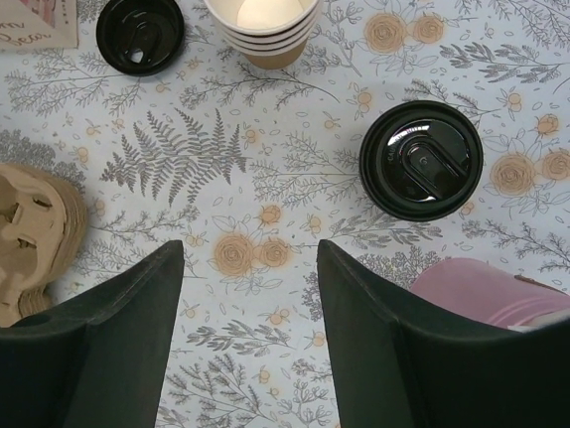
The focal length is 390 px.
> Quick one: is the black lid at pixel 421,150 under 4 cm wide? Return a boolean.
false
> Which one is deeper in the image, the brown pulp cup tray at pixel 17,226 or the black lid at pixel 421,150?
Seen from the camera, of the black lid at pixel 421,150 and the brown pulp cup tray at pixel 17,226 the further one is the brown pulp cup tray.
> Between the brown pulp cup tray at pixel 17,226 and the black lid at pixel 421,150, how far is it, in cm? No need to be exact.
The distance of the black lid at pixel 421,150 from the brown pulp cup tray at pixel 17,226 is about 38 cm.
